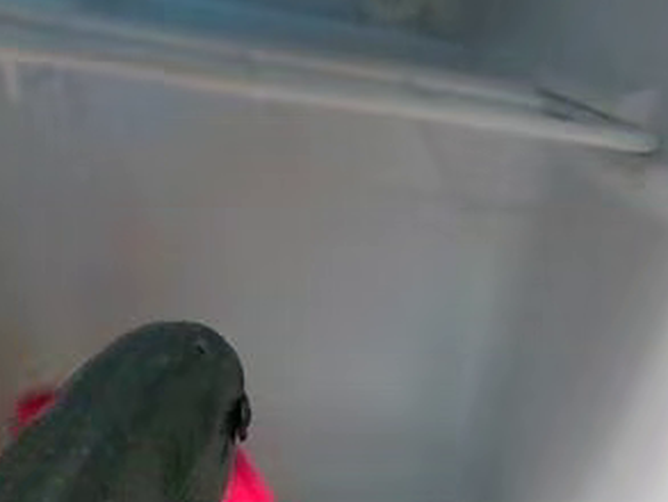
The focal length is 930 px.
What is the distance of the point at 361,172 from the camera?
1.155ft

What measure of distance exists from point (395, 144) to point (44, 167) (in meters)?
0.123

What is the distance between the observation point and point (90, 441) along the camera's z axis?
7.3cm

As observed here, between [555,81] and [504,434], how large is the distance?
0.145 metres

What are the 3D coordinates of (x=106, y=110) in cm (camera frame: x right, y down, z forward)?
(-7.6, -4.7, 33.1)

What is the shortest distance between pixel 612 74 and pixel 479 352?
0.128 m

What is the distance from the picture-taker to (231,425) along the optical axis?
3.85 inches

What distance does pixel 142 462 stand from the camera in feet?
0.246

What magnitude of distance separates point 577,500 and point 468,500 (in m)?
0.083

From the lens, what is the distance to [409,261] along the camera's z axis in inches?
14.54

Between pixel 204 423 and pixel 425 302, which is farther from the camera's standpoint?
pixel 425 302

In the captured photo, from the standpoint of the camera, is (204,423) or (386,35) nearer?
(204,423)

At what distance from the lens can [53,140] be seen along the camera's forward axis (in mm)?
332

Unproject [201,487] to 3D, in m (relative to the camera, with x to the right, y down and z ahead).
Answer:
(-0.012, 0.023, 0.089)

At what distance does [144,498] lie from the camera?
75mm

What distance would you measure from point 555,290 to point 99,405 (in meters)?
0.286

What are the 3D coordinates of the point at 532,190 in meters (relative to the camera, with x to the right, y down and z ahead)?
(0.077, -0.023, 0.355)

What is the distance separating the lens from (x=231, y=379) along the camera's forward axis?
97 mm

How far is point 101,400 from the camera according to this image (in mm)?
79
